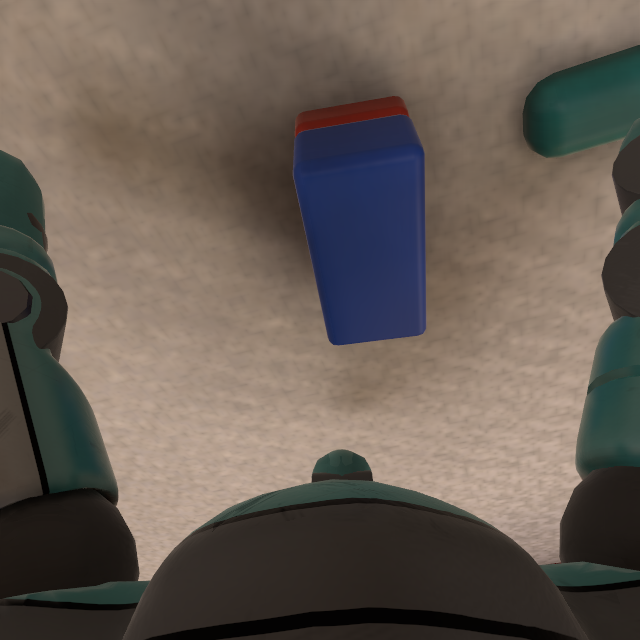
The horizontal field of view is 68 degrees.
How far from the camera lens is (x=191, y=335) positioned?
0.610ft

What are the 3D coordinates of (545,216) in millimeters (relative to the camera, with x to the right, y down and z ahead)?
(72, -33, 152)

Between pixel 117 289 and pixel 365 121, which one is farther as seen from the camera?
pixel 117 289

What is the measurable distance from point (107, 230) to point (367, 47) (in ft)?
0.312

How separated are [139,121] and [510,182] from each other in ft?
0.354

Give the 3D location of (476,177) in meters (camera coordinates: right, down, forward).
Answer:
(0.047, -0.043, 0.142)

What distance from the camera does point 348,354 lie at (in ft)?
0.640

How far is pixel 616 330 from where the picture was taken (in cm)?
6.9

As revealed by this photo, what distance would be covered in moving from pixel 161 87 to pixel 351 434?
0.562 feet

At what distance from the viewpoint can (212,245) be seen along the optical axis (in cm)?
15.7

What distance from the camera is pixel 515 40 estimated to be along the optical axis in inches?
4.62

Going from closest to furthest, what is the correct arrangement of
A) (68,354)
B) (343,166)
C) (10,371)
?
(10,371) < (343,166) < (68,354)

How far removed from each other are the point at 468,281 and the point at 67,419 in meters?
0.139

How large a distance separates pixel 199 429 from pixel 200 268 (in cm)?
9.8

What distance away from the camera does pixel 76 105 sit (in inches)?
4.97

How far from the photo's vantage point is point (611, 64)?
0.117m

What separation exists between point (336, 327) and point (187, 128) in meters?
0.069

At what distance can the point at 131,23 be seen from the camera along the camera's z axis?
113 millimetres

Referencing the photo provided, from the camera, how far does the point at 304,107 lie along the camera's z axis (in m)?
0.128

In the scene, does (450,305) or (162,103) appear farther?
(450,305)

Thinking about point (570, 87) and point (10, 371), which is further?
point (570, 87)

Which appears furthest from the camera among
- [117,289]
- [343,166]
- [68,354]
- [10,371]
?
[68,354]

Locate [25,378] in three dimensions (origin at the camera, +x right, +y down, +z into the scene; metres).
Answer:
(-0.039, 0.008, 0.064)
